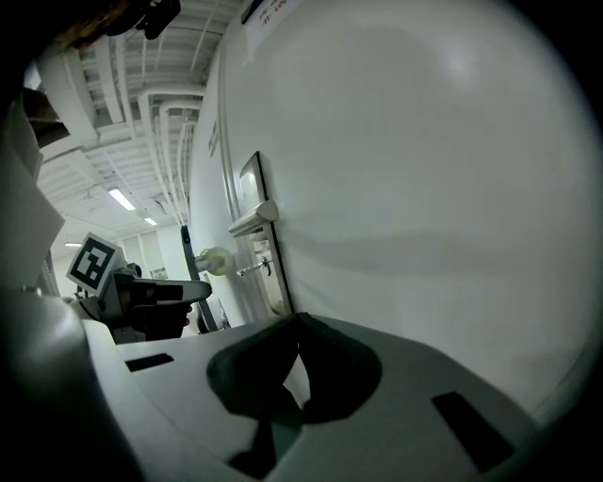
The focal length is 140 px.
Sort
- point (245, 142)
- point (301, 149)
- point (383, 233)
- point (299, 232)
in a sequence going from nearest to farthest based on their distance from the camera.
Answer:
point (383, 233) → point (301, 149) → point (299, 232) → point (245, 142)

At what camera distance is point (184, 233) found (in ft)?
1.34

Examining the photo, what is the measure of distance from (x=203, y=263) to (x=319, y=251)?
0.51 metres

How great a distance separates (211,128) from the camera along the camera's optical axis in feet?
1.53

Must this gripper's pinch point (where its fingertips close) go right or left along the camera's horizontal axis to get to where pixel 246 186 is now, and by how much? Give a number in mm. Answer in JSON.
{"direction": "left", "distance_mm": 97}

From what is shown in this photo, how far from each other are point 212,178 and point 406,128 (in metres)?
0.73

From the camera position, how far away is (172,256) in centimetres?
372.8

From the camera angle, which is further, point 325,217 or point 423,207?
point 325,217

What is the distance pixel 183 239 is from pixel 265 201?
463 millimetres

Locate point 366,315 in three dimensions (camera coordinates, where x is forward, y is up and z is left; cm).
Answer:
(14.8, -8.4, -7.6)

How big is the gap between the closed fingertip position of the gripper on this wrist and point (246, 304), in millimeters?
612

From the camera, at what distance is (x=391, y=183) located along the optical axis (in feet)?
0.33

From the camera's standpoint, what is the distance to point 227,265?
21.98 inches

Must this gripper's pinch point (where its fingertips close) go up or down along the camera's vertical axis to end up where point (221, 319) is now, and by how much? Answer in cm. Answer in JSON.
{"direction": "down", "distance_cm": 112.0}

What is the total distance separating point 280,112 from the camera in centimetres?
15.7

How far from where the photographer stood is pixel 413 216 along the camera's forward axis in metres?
0.09

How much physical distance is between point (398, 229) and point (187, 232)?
56.9cm

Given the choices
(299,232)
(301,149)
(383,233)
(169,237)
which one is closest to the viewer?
(383,233)

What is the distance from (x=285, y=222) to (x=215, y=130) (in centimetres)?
56.9

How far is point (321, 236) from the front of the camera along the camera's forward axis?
16.8 centimetres

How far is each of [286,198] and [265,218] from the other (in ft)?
0.25

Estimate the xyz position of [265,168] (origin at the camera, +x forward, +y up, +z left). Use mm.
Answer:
(213, 125, 59)

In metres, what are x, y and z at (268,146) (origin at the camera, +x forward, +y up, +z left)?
(0.193, 0.152, 0.050)

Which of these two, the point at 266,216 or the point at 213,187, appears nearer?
the point at 266,216

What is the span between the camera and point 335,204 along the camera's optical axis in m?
0.14

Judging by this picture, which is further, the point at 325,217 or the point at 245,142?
the point at 245,142

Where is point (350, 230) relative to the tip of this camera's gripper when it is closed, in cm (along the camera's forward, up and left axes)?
(3.2, 6.7, -5.7)
